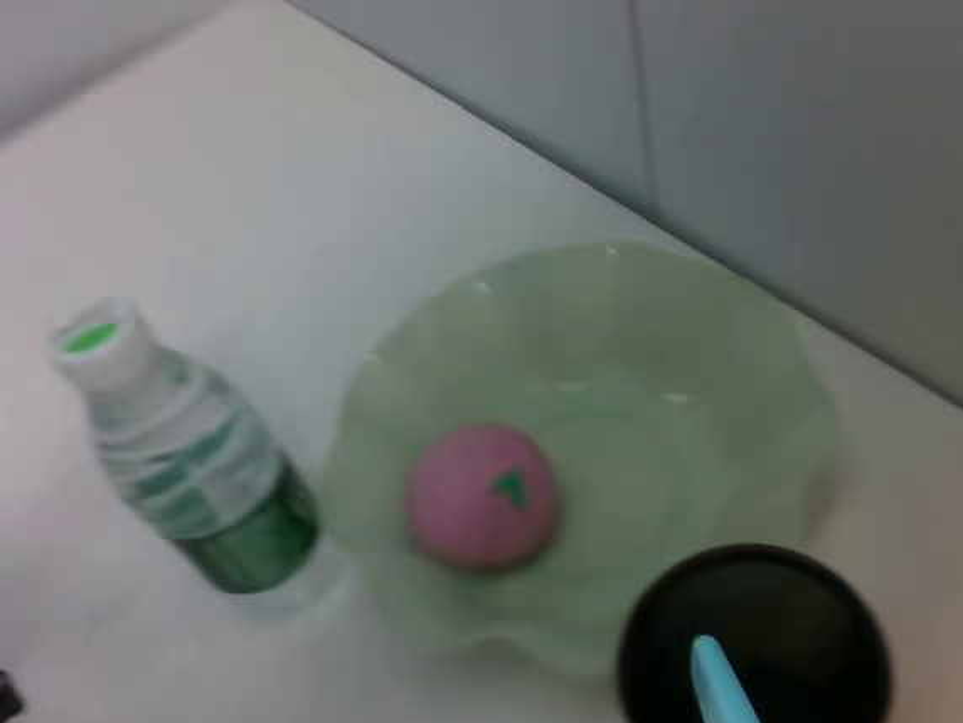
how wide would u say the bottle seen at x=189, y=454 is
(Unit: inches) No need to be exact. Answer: 2 in, roughly.
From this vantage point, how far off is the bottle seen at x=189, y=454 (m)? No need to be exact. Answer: I'd say 0.38 m.
